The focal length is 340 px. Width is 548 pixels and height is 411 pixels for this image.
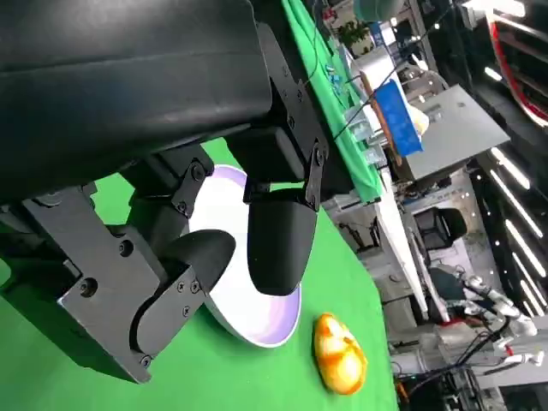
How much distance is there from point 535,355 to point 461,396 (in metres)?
0.59

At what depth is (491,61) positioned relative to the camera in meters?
5.24

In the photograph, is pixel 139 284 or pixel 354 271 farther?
pixel 354 271

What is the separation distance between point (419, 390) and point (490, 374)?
0.51m

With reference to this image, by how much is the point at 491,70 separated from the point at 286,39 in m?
5.87

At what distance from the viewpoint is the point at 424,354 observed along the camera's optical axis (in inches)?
98.09

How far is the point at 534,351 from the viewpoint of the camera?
2.15m

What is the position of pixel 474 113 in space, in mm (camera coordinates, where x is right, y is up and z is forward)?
(818, 392, 1395)

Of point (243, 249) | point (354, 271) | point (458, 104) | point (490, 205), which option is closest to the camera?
point (243, 249)

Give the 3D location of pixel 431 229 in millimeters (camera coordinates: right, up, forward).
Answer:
(1498, -218, 3288)

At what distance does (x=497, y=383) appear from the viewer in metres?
2.32

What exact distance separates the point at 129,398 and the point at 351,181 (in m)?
0.92

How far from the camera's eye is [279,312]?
1.250 feet

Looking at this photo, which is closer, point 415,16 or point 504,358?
point 504,358

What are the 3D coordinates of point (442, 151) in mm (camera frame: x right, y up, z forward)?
(650, 219, 1335)

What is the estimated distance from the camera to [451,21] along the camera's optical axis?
207.16 inches

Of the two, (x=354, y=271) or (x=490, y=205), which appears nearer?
(x=354, y=271)

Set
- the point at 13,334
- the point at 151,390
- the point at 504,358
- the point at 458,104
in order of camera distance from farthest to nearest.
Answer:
the point at 504,358 > the point at 458,104 > the point at 151,390 > the point at 13,334

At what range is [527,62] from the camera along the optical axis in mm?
5075

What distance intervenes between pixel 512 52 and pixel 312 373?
6.59 m

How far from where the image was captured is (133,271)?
86mm

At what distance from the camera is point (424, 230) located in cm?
331.7

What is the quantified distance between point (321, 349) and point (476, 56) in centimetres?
631.1
